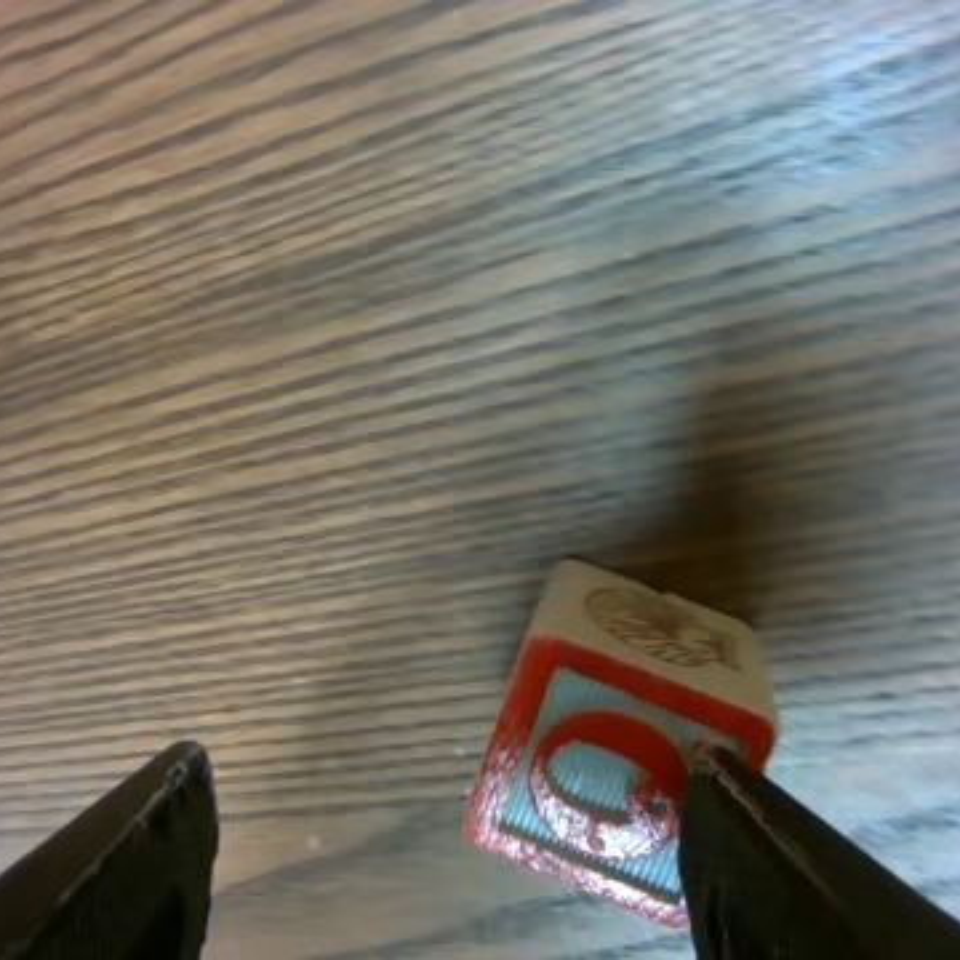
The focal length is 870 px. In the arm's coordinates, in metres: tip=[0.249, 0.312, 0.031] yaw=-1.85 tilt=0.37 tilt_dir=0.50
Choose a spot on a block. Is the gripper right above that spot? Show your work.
Block: pixel (641, 689)
Spot straight below the gripper: (463, 759)
Gap right in the picture ≈ 0.020 m
Gap up in the picture ≈ 0.010 m
Picture right, in the arm's axes = (cos(yaw), sin(yaw)) = (cos(-1.85), sin(-1.85)) = (-0.276, -0.961)
Picture up, in the arm's axes = (-sin(yaw), cos(yaw)) = (0.961, -0.276)
Move = gap right × picture right + gap up × picture up = 0.020 × (-0.276, -0.961) + 0.010 × (0.961, -0.276) = (0.004, -0.022) m
New position = tip + move = (0.249, 0.312) + (0.004, -0.022) = (0.253, 0.290) m
Length of the move = √(0.004² + (-0.022)²) = 0.022 m
Lined up (within 0.02 m)? 0.022 ≥ 0.02, so no
